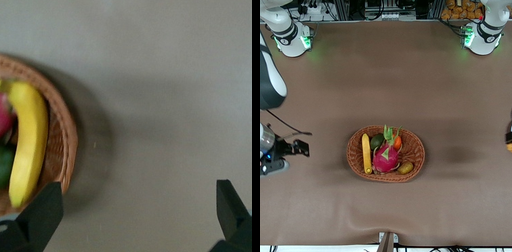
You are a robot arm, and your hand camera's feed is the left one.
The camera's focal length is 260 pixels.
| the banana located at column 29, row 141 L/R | Left. |
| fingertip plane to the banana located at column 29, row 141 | 219 millimetres. |
